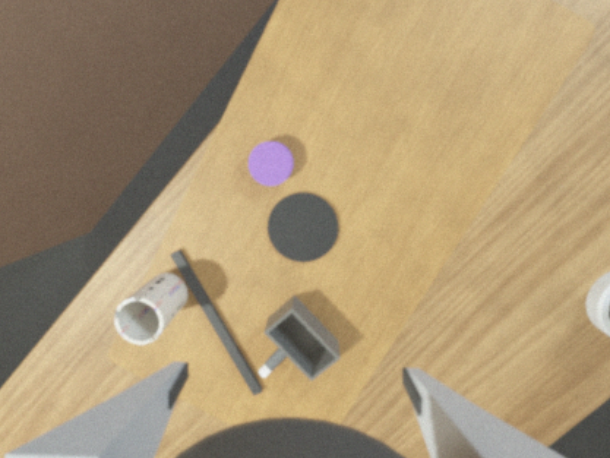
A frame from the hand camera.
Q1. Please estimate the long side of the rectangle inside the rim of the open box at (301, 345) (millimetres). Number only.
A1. 80

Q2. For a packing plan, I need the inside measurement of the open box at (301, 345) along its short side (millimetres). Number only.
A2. 41

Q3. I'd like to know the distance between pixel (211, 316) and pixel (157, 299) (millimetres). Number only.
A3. 90

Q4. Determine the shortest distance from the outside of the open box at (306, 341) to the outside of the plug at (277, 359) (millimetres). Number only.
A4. 11

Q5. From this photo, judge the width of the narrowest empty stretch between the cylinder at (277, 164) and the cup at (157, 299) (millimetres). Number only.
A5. 175

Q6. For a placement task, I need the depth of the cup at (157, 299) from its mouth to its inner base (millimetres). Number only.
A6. 76

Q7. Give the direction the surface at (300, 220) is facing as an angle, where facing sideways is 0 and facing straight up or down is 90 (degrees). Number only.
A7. 90

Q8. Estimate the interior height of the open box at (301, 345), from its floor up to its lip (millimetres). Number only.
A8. 36

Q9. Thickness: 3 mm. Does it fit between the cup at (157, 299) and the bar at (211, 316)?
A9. Yes.

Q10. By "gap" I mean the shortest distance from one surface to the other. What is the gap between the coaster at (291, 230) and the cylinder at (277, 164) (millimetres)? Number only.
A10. 19

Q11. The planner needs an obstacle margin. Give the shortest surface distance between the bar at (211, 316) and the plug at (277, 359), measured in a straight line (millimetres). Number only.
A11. 11

